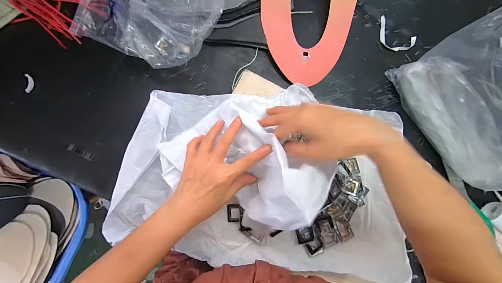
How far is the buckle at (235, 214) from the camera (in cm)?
35.5
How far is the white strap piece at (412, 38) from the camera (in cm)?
43.0
